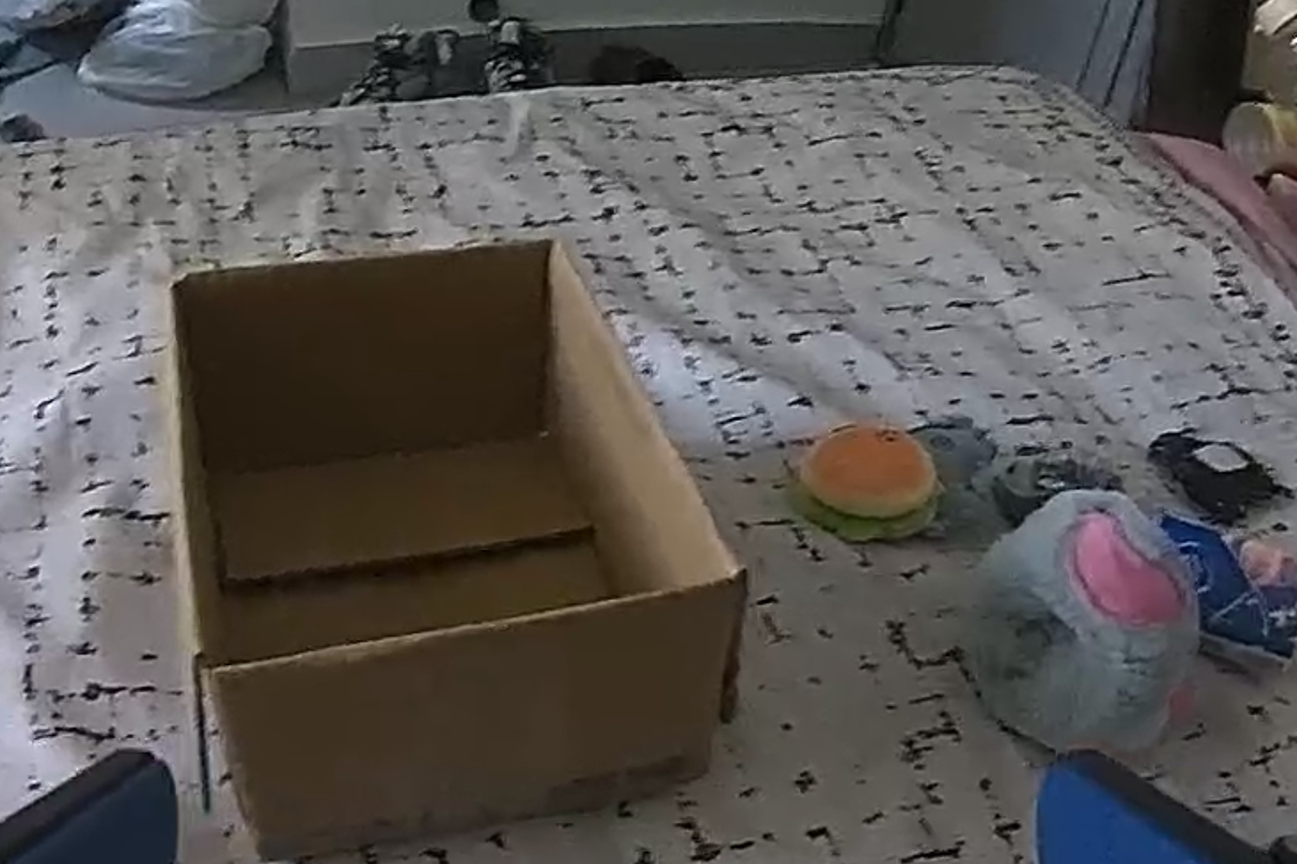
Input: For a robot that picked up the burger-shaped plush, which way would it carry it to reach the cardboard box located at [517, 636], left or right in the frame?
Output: left
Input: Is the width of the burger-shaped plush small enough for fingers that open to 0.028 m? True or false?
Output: false
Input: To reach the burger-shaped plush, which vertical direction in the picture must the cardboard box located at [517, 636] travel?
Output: up
